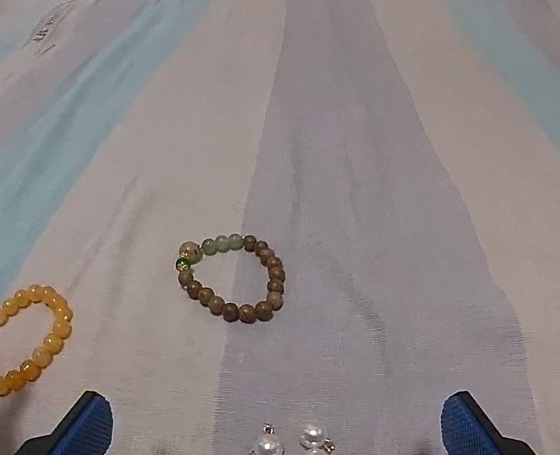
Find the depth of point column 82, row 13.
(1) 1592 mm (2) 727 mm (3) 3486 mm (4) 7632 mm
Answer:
2
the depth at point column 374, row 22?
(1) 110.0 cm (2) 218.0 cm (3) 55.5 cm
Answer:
3
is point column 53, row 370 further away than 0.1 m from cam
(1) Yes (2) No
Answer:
1
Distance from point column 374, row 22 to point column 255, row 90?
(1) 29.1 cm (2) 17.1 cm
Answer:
1
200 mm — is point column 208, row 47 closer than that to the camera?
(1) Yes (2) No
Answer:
2
